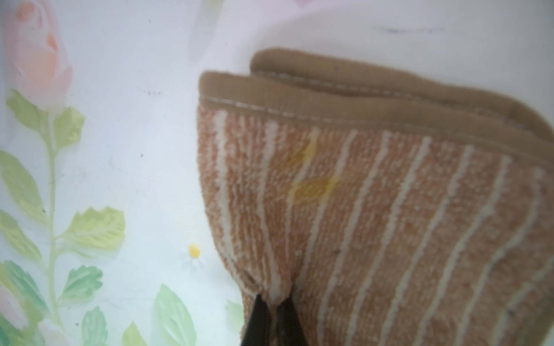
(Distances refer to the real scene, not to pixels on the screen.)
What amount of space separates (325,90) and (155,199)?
10.7cm

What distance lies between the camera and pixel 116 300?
135 mm

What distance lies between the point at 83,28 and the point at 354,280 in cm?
17.3

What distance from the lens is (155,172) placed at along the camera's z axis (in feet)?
0.362

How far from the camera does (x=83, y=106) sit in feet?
0.352

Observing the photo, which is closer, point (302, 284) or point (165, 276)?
point (302, 284)

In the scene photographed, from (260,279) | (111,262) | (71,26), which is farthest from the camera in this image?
(111,262)

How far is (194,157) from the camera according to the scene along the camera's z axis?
0.105 meters

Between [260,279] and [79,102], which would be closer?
[260,279]

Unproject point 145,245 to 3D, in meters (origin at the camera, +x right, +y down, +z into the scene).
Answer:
(-0.083, 0.043, 0.122)

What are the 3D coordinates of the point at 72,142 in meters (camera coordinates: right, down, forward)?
(-0.119, -0.016, 0.113)

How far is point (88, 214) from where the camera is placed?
4.81 inches

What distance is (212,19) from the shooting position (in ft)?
0.294

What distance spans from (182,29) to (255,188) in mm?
77

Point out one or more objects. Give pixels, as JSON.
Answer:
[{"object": "striped cloth", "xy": [392, 209]}]

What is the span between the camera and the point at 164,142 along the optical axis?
0.346 ft

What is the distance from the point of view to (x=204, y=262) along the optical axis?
0.388ft

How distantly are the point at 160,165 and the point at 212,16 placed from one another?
0.074 metres
